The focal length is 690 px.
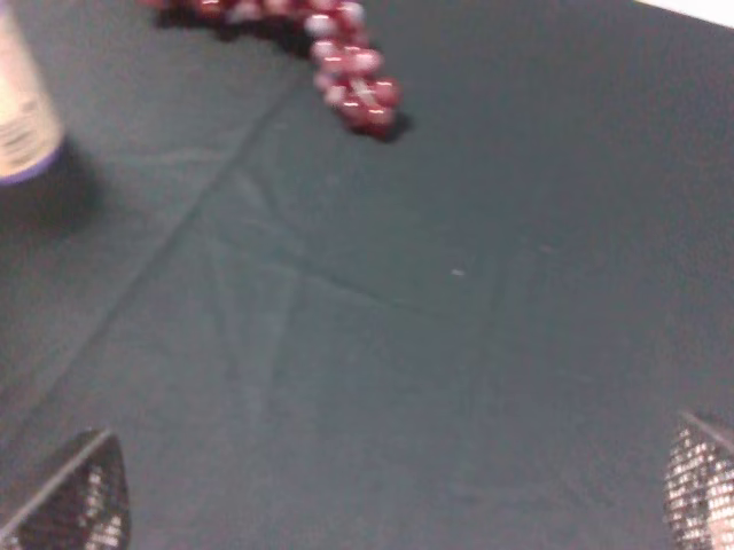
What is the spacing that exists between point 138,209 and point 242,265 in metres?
0.08

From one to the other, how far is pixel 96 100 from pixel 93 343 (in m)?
0.20

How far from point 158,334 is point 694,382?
304 mm

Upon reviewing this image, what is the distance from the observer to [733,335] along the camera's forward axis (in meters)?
0.41

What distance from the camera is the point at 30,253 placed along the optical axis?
423 mm

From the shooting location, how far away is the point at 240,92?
1.661 feet

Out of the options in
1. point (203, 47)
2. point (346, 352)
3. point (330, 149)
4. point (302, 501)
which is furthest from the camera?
point (203, 47)

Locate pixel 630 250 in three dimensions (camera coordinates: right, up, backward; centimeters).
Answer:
(16.8, 1.8, -44.1)

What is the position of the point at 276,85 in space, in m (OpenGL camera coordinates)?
(-0.065, 0.143, -0.512)

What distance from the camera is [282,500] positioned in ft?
1.14

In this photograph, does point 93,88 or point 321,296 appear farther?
point 93,88

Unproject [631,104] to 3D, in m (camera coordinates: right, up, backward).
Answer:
(0.197, 0.129, -0.516)

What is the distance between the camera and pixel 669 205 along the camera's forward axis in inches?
18.22

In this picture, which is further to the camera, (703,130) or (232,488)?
(703,130)

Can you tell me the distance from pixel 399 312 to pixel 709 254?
20.3 centimetres

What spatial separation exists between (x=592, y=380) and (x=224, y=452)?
0.674 ft

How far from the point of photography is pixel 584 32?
56.0cm

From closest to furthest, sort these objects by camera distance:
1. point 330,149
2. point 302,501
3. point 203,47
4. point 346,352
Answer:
point 302,501 < point 346,352 < point 330,149 < point 203,47

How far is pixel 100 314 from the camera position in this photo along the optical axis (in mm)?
401

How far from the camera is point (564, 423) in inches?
14.78

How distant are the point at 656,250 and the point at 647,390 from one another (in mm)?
100

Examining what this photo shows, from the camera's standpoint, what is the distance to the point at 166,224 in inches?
17.26

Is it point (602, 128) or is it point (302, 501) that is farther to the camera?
point (602, 128)
